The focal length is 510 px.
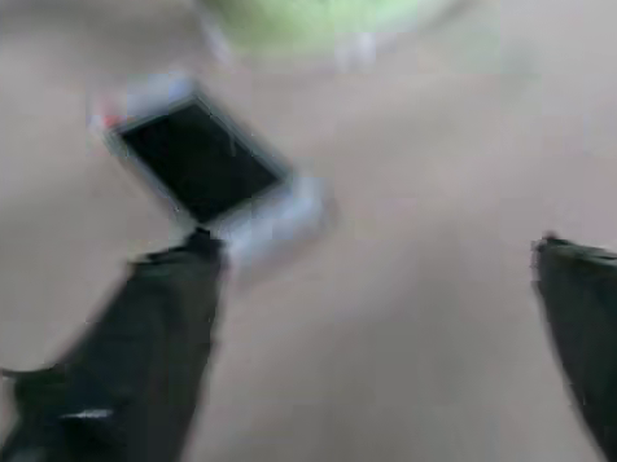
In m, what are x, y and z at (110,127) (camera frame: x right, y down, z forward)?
(-0.095, -0.050, 0.249)

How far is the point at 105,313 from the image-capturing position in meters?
0.070

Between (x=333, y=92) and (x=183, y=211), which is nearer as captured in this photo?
(x=183, y=211)

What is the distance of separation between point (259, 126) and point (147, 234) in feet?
0.254

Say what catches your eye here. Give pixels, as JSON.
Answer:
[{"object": "phone", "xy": [198, 161]}]

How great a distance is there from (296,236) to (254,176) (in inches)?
1.39

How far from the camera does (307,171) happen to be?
22.8cm

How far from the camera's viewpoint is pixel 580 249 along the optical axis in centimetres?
9.0

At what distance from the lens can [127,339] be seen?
65 mm

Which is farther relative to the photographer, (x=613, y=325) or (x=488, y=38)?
(x=488, y=38)

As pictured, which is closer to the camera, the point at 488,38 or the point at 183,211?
the point at 183,211

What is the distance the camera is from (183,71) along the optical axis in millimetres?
277

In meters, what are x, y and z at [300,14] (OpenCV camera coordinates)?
(-0.004, -0.114, 0.267)

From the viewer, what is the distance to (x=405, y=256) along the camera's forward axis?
19.6 cm

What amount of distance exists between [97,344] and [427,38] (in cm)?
26.4

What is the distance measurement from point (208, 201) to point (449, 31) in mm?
172

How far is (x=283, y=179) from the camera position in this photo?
0.722 ft

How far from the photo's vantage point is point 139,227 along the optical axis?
211 millimetres
